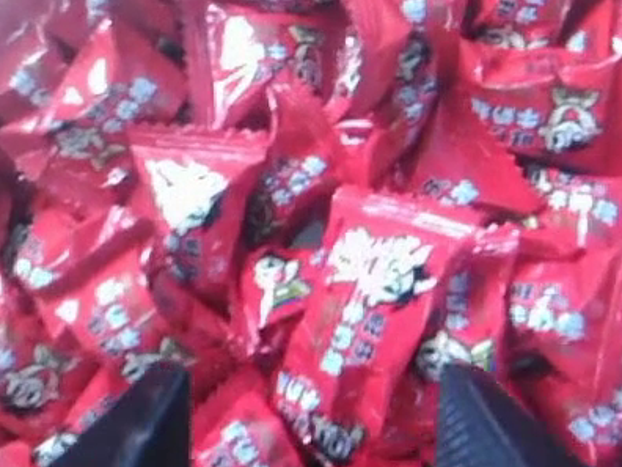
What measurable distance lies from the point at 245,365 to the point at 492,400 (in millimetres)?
67

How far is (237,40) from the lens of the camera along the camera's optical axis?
0.545ft

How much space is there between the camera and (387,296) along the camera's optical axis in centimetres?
14.3

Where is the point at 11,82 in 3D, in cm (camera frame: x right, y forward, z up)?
(-6.2, 16.0, 3.1)

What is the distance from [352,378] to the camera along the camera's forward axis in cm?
14.4

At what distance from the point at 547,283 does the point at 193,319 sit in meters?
0.07

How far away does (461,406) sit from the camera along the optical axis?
103 millimetres

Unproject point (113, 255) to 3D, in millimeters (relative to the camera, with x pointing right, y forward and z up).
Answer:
(-39, 155, -4)

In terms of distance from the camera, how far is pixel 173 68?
0.16 metres

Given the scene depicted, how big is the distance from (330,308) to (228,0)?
0.07 metres

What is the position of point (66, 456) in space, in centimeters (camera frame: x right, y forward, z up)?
(-2.7, 8.8, -2.5)

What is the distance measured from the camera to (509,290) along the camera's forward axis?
149mm

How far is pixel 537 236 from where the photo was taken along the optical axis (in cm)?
15.3

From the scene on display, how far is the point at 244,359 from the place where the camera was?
0.16 metres

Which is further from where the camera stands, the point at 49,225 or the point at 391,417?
the point at 49,225

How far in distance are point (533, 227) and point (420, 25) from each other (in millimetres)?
47

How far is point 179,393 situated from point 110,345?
0.153ft

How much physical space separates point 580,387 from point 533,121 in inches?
2.05

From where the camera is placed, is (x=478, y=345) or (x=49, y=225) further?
(x=49, y=225)

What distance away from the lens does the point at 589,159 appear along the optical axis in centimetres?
15.5
